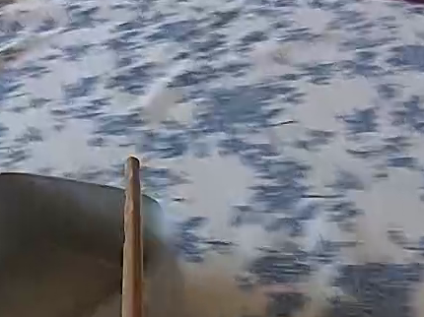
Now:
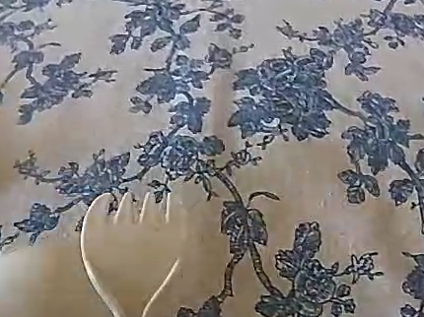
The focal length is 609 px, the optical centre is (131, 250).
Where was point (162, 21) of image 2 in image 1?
out of view
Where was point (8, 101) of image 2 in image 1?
out of view
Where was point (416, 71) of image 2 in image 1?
out of view
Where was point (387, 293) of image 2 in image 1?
out of view
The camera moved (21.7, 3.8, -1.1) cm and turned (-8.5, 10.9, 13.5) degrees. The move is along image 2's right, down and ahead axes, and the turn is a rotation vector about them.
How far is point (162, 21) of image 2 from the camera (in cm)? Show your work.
In image 1: out of view, so can't triangulate
Depth by eye ≈ 32.2 cm
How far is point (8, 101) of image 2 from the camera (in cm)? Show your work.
In image 1: out of view, so can't triangulate
Depth by eye ≈ 29.8 cm
